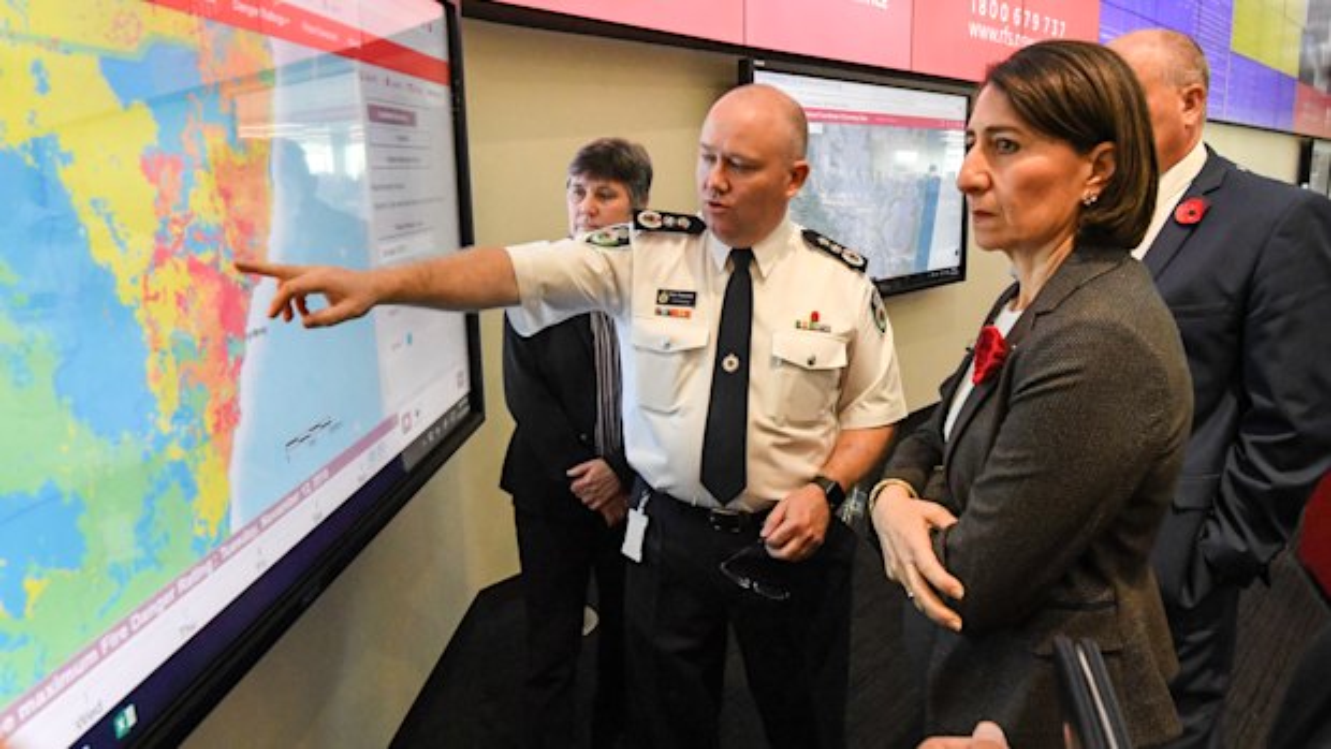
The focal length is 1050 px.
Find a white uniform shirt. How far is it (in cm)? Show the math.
Location: (681, 331)
Opposite edges: (514, 267), (904, 413)
Size in pixels = √((904 - 514)² + (413 - 267)²) = 416 px
Physical size ≈ 64.5 cm
Depth = focal length · physical size / size in pixels = 1050 · 64.5 / 416 = 162.8 cm
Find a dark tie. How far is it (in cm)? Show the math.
Location: (730, 387)
Opposite edges: (722, 503), (741, 250)
Size in pixels = √((741 - 722)² + (503 - 250)²) = 254 px
Physical size ≈ 38.2 cm
Depth = focal length · physical size / size in pixels = 1050 · 38.2 / 254 = 157.9 cm
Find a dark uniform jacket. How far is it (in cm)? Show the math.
Location: (552, 417)
Opposite edges: (550, 513), (554, 325)
Size in pixels = √((554 - 550)² + (513 - 325)²) = 188 px
Physical size ≈ 34.0 cm
Depth = focal length · physical size / size in pixels = 1050 · 34.0 / 188 = 189.9 cm
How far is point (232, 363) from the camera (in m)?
1.219
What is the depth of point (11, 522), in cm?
94.1
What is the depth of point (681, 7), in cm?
272.1
